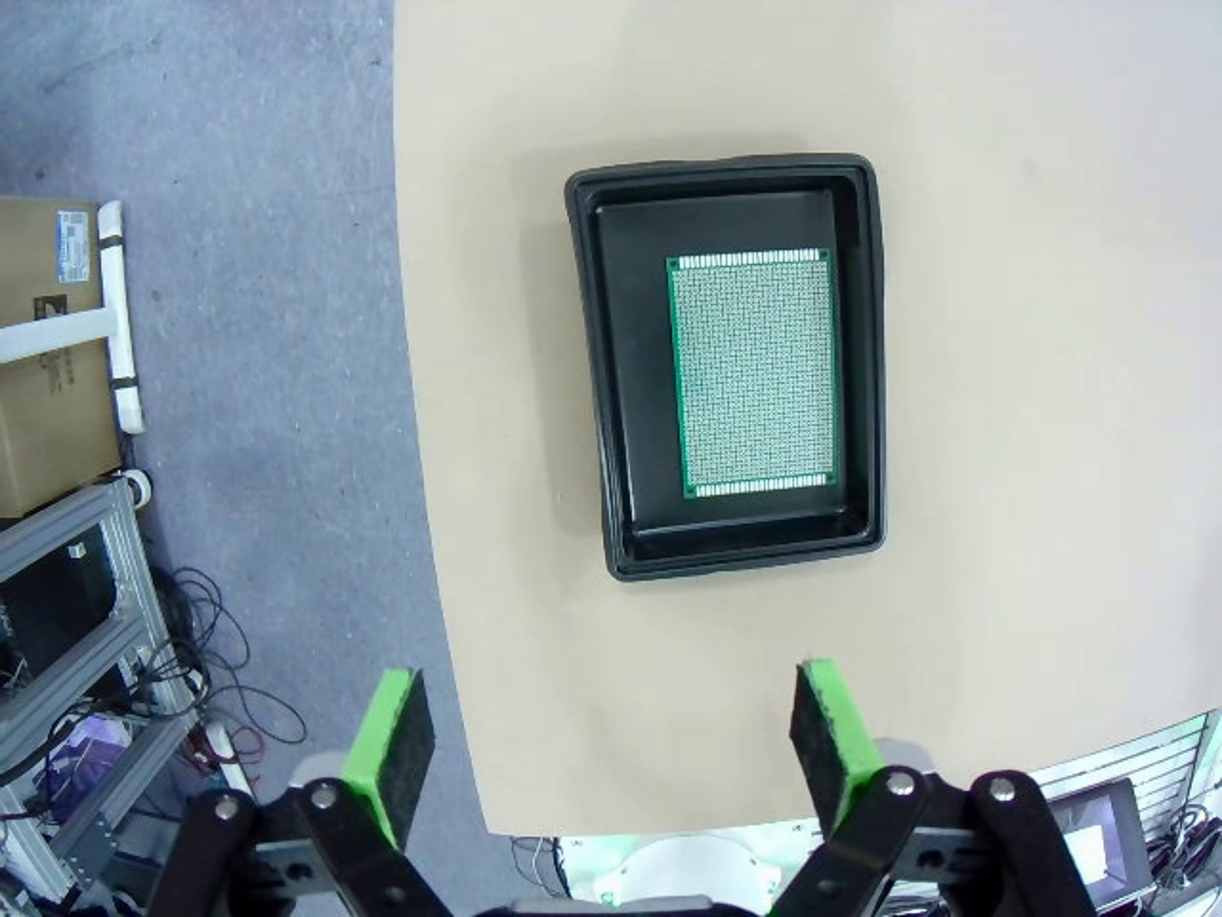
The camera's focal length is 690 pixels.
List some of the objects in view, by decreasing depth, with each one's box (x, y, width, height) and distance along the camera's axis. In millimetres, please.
- white pipe: [97, 201, 48, 235]; 1188 mm
- brown cardboard box: [0, 197, 120, 321]; 1007 mm
- white pipe: [0, 308, 116, 55]; 955 mm
- aluminum frame: [0, 478, 197, 422]; 855 mm
- black monitor: [1050, 778, 103, 131]; 578 mm
- green perforated circuit board: [666, 248, 174, 251]; 325 mm
- black plastic tray: [565, 155, 319, 426]; 307 mm

